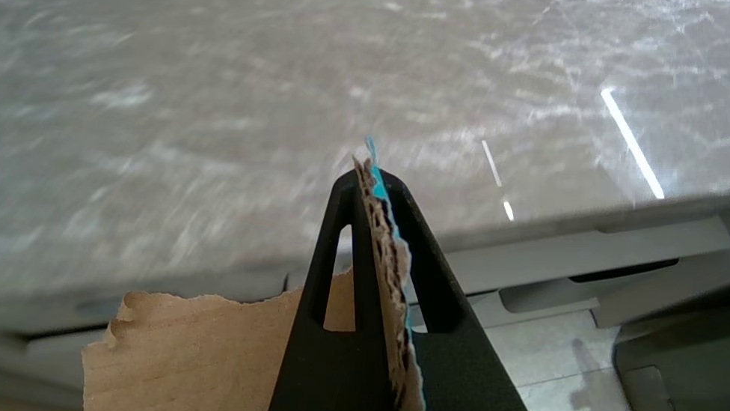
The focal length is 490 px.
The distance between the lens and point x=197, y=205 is 0.306 metres.
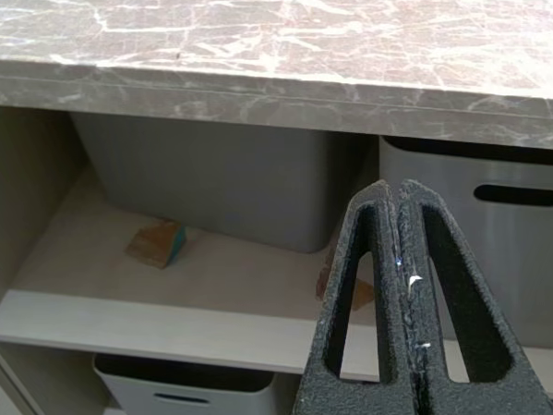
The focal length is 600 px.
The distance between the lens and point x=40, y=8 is 0.434 metres.
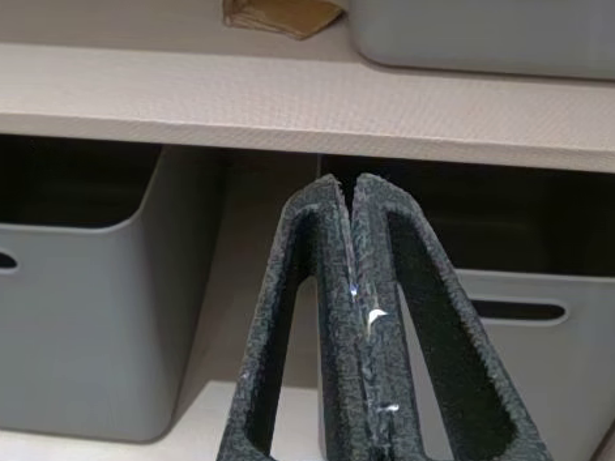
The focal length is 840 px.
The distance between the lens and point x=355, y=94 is 0.480 metres.
